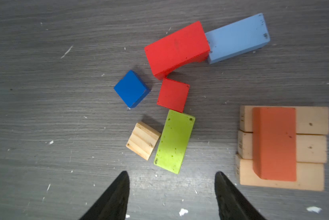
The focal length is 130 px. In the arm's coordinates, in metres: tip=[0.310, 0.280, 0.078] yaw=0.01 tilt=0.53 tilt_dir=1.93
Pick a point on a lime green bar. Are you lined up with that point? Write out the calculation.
Lime green bar: pixel (174, 142)
Spot straight below the gripper: (182, 152)
Error right in the picture ≈ -0.008 m
Error up in the picture ≈ 0.010 m
Picture right, in the arm's axes = (cos(yaw), sin(yaw)) = (cos(0.01), sin(0.01)) = (1.000, 0.010)
Picture up, in the arm's axes = (-sin(yaw), cos(yaw)) = (-0.010, 1.000)
Move = error right · picture right + error up · picture up = -0.008 · (1.000, 0.010) + 0.010 · (-0.010, 1.000) = (-0.008, 0.010) m
Target = tip + move = (0.310, 0.280) + (-0.008, 0.010) = (0.302, 0.290) m
Distance to move = √((-0.008)² + 0.010²) = 0.013 m
Lined up (within 0.02 m)? 0.013 < 0.02, so yes
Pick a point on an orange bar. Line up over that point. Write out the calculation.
Orange bar: pixel (274, 144)
Spot straight below the gripper: (182, 152)
Error right in the picture ≈ 0.081 m
Error up in the picture ≈ 0.015 m
Picture right, in the arm's axes = (cos(yaw), sin(yaw)) = (cos(0.01), sin(0.01)) = (1.000, 0.010)
Picture up, in the arm's axes = (-sin(yaw), cos(yaw)) = (-0.010, 1.000)
Move = error right · picture right + error up · picture up = 0.081 · (1.000, 0.010) + 0.015 · (-0.010, 1.000) = (0.081, 0.016) m
Target = tip + move = (0.310, 0.280) + (0.081, 0.016) = (0.391, 0.296) m
Distance to move = √(0.081² + 0.016²) = 0.083 m
Lined up before moving (within 0.02 m)? 0.083 ≥ 0.02, so no
